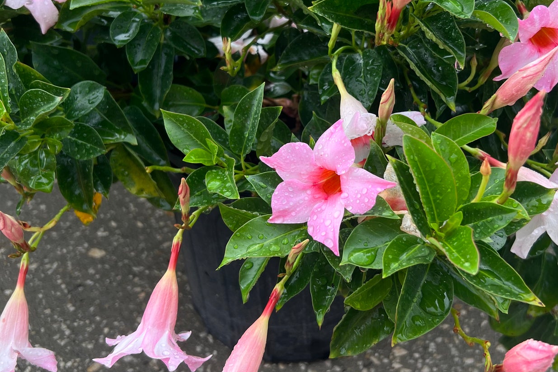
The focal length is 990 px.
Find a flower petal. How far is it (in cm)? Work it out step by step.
Location: (327, 222)
Opposite edges: (325, 245), (331, 195)
Size in the image = √((331 - 325)² + (245 - 195)²) = 50 px
Actual size ≈ 2.7 cm
Depth = focal length × actual size / size in the image = 990 × 2.7 / 50 = 53.5 cm
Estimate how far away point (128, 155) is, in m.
0.710
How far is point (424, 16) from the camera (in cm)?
59.4
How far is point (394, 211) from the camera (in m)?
0.538
